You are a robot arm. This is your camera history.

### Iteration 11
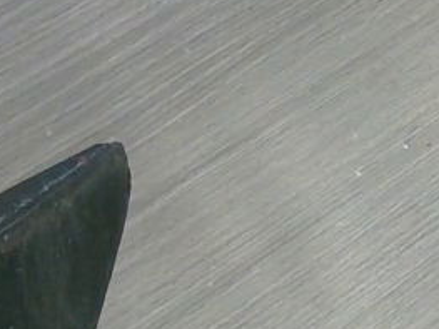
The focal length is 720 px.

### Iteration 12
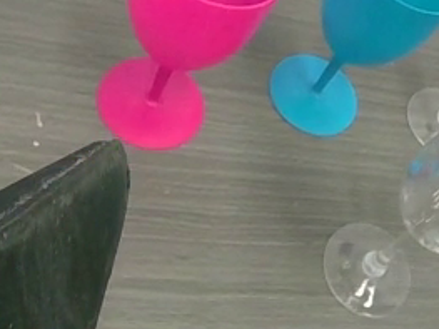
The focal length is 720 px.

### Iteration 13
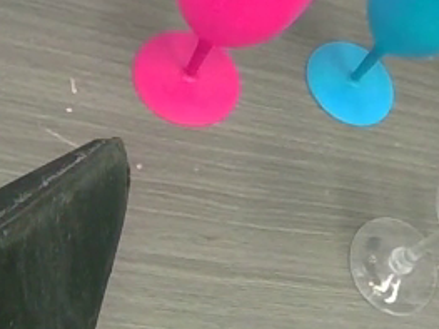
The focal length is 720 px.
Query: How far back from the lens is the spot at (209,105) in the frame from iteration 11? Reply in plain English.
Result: Somewhere near 17.4 in.
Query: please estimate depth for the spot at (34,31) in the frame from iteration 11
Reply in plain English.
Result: The depth is 17.6 in.
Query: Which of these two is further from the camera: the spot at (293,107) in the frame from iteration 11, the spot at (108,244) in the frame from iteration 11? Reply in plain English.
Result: The spot at (293,107) in the frame from iteration 11.
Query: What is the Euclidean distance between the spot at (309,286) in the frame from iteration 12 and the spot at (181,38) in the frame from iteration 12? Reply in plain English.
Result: 7.6 in or so.
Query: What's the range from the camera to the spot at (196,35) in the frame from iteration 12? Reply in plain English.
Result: 15.4 in, roughly.
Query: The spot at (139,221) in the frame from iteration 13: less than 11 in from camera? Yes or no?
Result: No.
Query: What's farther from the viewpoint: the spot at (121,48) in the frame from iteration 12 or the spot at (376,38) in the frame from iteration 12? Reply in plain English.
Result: The spot at (121,48) in the frame from iteration 12.
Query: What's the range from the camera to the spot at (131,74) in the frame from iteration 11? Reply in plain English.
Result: Depth: 17.5 in.
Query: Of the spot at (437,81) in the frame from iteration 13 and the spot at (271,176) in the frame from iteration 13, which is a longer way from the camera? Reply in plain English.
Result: The spot at (437,81) in the frame from iteration 13 is the farther one.
